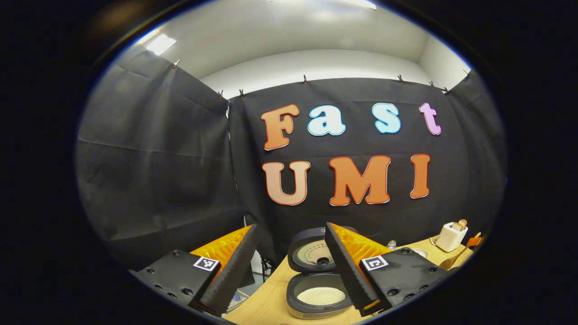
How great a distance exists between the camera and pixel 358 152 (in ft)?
2.478

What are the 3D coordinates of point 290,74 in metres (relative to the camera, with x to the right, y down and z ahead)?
(0.012, -0.839, 0.962)

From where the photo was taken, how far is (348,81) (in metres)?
0.796

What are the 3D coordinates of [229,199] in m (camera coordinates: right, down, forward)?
(-0.408, 0.266, 0.897)

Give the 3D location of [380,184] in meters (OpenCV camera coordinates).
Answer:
(0.520, 0.123, 0.694)

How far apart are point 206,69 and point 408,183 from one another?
8.383 ft

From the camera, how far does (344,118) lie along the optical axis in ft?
2.620

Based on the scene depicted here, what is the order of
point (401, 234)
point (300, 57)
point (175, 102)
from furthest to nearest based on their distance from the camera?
point (300, 57) > point (401, 234) > point (175, 102)

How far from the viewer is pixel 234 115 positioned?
3.508ft

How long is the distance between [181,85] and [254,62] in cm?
90.9

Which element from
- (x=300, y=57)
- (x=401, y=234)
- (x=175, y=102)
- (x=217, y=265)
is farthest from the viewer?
(x=300, y=57)

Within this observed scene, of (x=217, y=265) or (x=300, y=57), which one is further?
(x=300, y=57)

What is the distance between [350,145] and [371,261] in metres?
0.797

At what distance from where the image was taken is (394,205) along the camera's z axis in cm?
65.8

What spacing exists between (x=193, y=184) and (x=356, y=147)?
3.071ft

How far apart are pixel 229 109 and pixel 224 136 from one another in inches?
12.25

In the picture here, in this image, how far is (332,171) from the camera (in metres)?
0.793

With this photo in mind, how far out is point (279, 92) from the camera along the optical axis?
96.4 centimetres

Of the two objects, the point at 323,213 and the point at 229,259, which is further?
the point at 323,213

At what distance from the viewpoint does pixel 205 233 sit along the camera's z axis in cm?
60.2

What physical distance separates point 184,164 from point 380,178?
1.068 metres

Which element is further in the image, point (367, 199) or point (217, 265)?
point (367, 199)

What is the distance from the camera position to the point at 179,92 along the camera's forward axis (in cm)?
55.0
